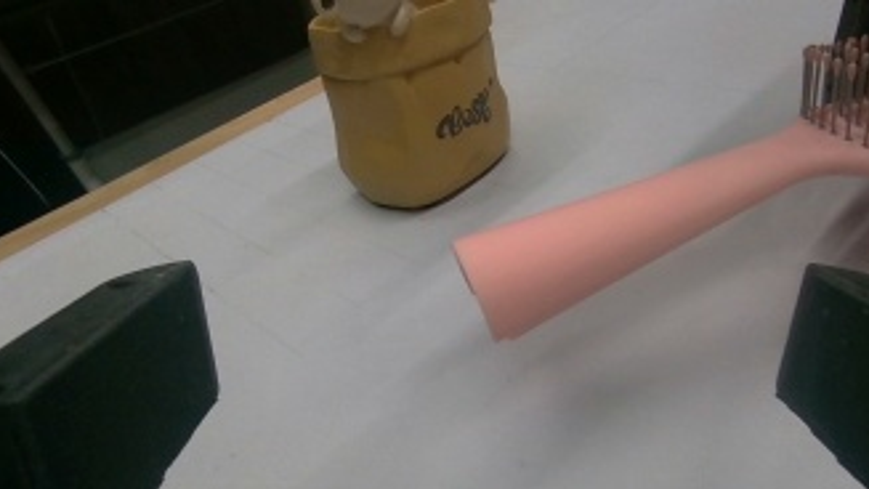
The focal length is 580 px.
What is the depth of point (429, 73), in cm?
22.9
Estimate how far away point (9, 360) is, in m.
0.06
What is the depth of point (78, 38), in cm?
134.8
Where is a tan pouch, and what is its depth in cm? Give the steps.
Position in the image: (410, 83)
Edges: (402, 36), (433, 204)
Size in pixels = sqrt((433 - 402)^2 + (204 - 36)^2) = 171 px
Real size ≈ 6.8 cm
Distance = focal length * real size / size in pixels = 580 * 6.8 / 171 = 23.1 cm
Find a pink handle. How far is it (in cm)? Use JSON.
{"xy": [543, 259], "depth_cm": 13.7}
